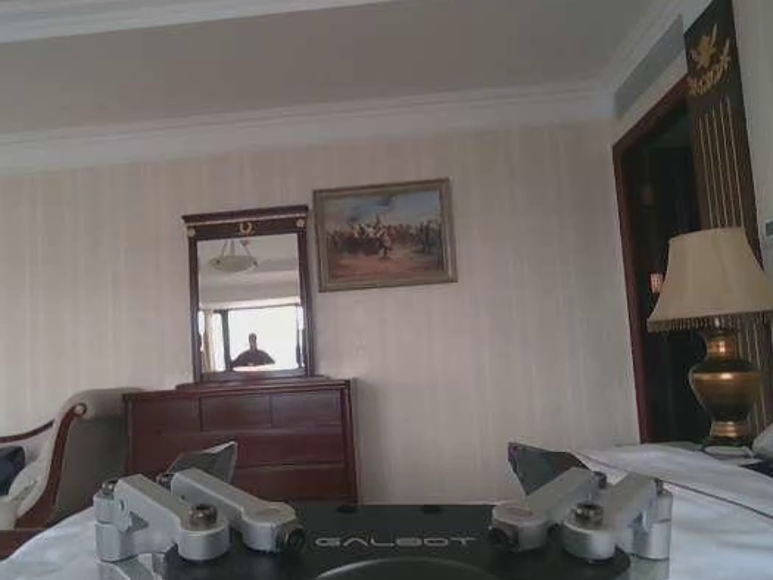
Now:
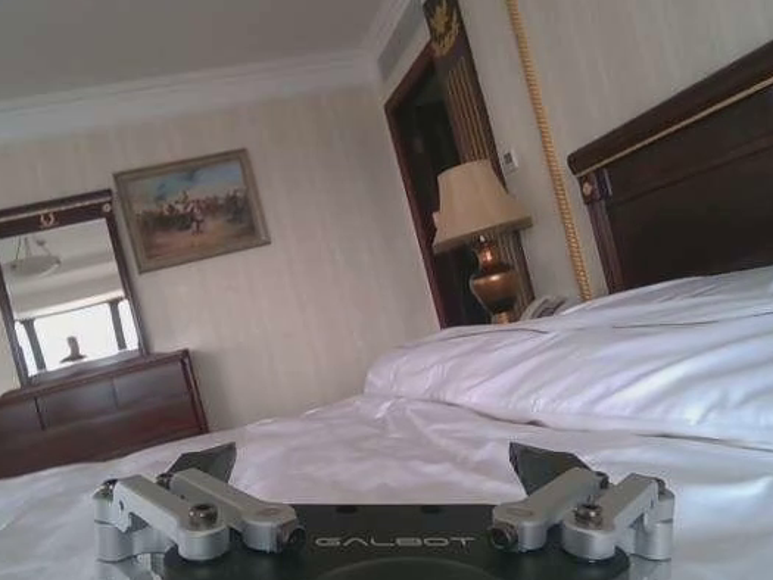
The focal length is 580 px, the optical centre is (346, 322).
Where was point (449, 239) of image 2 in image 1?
[672, 318]
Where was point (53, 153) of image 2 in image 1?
[262, 166]
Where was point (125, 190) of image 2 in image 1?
[321, 208]
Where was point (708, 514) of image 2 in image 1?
out of view
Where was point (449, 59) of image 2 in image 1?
[709, 99]
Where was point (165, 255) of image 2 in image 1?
[348, 277]
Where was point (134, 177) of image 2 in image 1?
[332, 196]
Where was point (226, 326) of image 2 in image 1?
[394, 360]
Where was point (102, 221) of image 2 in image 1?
[293, 236]
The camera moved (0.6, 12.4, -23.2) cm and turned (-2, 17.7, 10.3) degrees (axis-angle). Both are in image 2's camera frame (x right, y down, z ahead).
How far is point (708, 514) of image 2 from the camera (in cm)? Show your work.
Same point in image 1: out of view, so can't triangulate
Estimated depth ≈ 41.6 cm
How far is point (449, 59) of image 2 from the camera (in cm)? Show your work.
Same point in image 1: (709, 99)
Lens distortion: small
With the camera's turn undone = (709, 99) rotated by (2, -17.7, -10.3) degrees = (458, 63)
Shift in x = 458 - 449 = 9 px, too small to triangulate
Estimated depth ≈ 277.5 cm
